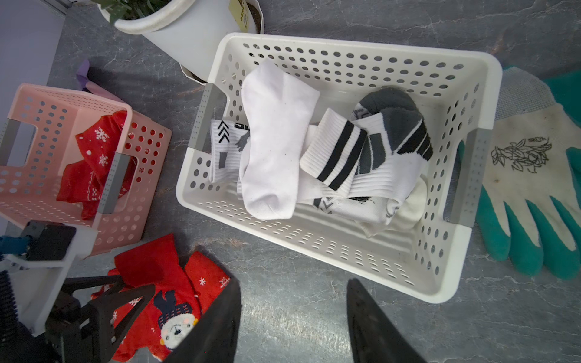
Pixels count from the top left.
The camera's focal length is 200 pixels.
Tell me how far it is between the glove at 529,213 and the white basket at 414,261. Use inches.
The distance is about 4.6 in.
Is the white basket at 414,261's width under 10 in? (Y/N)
Y
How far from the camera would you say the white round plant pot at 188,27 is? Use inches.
Its depth is about 9.0 in.
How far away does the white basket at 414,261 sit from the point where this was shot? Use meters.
Roughly 0.222 m.
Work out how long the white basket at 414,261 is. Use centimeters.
29.4 cm, roughly.
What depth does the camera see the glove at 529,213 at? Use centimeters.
20.2 cm or so.
